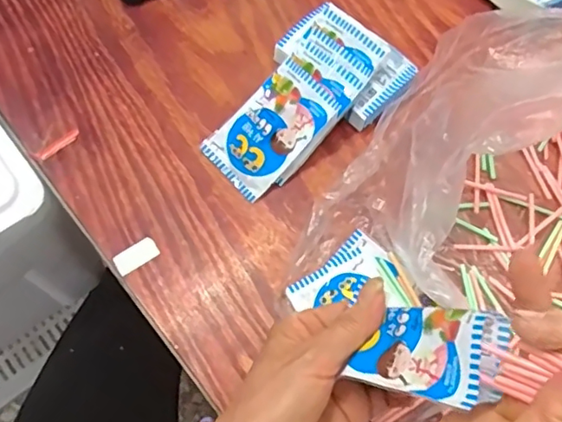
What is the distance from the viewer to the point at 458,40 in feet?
1.31

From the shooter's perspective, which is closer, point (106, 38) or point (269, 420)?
point (269, 420)

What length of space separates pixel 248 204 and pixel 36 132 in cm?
18.6

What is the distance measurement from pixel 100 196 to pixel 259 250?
0.439ft

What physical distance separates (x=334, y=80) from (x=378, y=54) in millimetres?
46

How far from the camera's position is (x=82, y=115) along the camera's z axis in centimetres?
46.6

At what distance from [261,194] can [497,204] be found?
0.621 ft

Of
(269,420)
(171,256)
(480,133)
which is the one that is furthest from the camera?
(171,256)

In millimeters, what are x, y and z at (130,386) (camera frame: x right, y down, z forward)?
(-153, 178, 559)

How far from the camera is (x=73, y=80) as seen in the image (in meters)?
0.48

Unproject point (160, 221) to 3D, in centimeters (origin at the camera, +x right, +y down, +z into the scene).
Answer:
(-9.4, 0.8, 43.1)

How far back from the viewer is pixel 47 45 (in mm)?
492

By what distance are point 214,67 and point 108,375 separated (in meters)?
0.32

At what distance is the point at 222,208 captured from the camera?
0.44 metres

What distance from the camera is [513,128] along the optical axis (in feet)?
1.15

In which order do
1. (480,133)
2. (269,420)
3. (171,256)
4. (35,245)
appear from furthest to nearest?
1. (35,245)
2. (171,256)
3. (480,133)
4. (269,420)

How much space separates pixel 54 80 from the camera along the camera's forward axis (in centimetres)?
47.7

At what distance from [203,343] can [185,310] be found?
0.091 feet

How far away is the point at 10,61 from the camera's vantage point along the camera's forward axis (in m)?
0.49

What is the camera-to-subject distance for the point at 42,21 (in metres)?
0.50

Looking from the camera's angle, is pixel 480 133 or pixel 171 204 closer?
pixel 480 133

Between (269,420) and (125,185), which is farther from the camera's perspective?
(125,185)

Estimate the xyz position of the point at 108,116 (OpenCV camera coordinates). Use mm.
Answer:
(-146, -80, 468)
